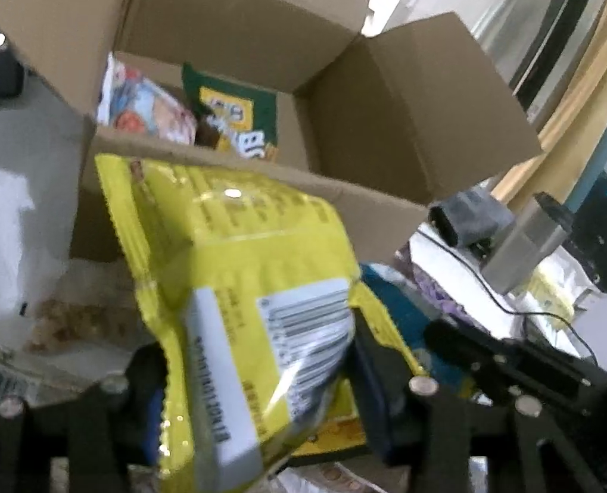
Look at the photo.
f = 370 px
**Figure out whether the spot at pixel x=310, y=124 or the spot at pixel x=404, y=36 is nearer the camera.
1: the spot at pixel x=404, y=36
2: the spot at pixel x=310, y=124**
1

**between the spot at pixel x=185, y=255 and the spot at pixel x=516, y=144 which is further from camera
1: the spot at pixel x=185, y=255
2: the spot at pixel x=516, y=144**
2

**Is the spot at pixel x=542, y=87 nearer the camera than the spot at pixel x=264, y=358 is?
1: No
2: Yes**
1

